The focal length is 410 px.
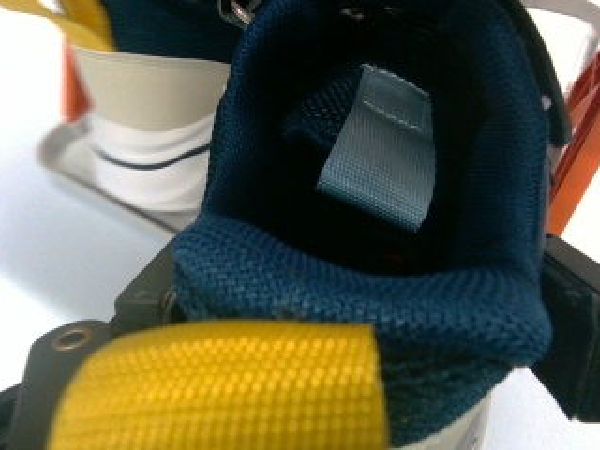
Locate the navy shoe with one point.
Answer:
(366, 235)

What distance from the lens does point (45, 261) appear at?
19.3 cm

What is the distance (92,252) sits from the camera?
0.193 m

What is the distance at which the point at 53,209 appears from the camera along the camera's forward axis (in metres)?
0.210

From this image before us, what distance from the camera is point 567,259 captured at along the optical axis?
0.086 meters

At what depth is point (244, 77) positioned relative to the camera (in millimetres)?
79

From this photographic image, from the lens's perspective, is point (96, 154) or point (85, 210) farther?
point (85, 210)

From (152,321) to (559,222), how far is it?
4.80 inches

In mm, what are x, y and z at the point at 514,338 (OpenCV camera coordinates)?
(31, 16, 56)

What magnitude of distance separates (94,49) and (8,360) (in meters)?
0.126

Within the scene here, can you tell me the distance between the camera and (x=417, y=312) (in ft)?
0.190

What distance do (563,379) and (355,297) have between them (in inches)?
2.09

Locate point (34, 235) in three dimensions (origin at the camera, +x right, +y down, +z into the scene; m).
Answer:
(-0.127, 0.005, 0.202)

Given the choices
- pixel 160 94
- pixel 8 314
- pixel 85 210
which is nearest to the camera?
pixel 160 94

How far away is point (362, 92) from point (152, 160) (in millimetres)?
111

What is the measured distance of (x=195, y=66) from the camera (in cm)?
15.4

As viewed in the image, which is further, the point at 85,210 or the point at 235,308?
the point at 85,210

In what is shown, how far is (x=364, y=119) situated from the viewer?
0.291 ft
